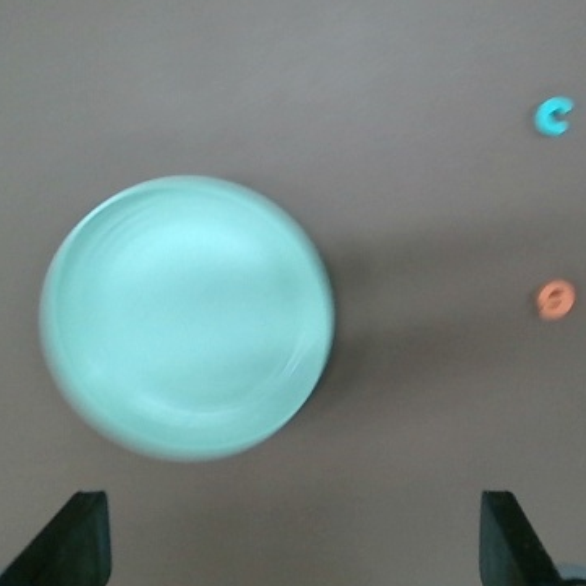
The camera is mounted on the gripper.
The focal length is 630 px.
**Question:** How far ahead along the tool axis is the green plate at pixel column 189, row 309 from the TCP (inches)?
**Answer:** approx. 11.3 inches

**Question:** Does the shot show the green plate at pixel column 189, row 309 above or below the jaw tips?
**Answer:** above

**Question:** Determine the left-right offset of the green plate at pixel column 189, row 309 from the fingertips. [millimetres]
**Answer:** left 95 millimetres

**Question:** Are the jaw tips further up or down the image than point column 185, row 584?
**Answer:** up

